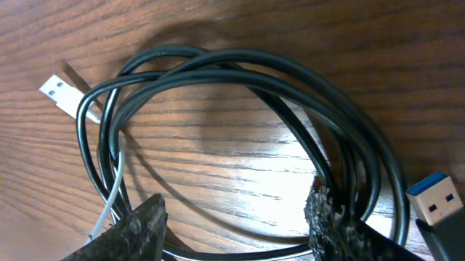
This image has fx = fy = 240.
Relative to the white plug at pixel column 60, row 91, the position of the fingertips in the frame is lower.
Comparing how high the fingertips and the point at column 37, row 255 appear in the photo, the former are higher.
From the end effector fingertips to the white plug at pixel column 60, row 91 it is 12.5 centimetres.
